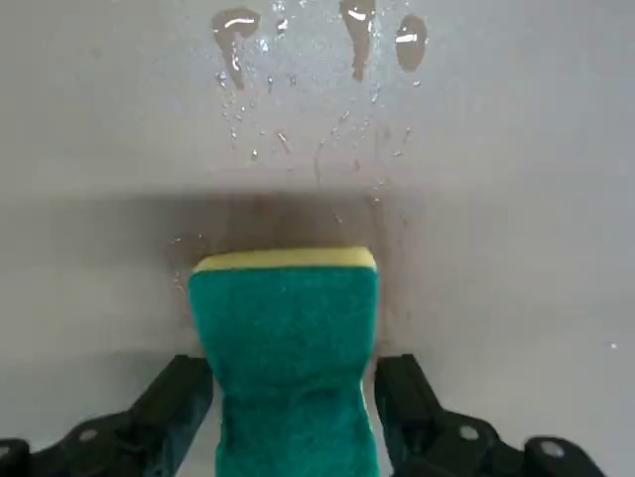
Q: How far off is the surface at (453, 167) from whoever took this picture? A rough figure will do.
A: Roughly 16 cm
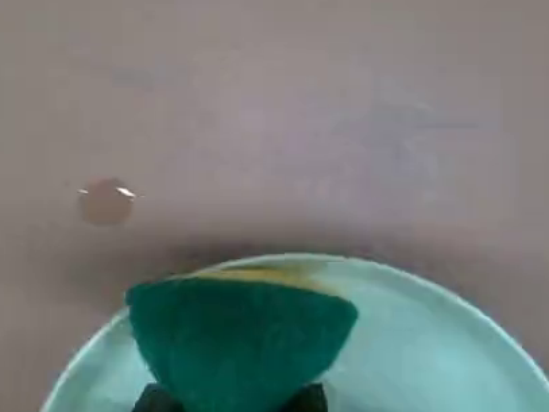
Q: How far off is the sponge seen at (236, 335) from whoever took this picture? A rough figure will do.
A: Roughly 12 cm
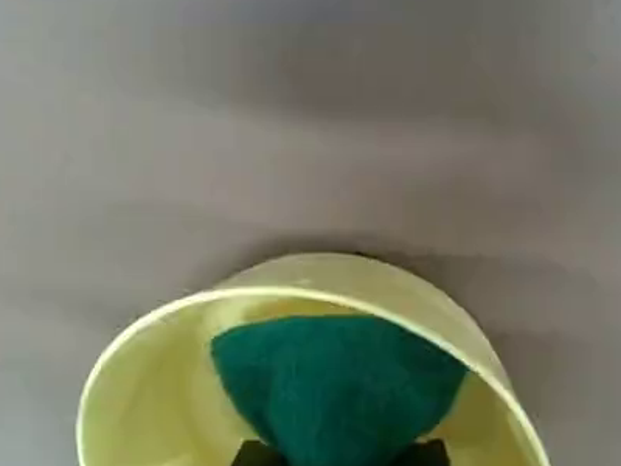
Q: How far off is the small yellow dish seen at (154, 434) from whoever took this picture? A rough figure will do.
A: Roughly 17 cm
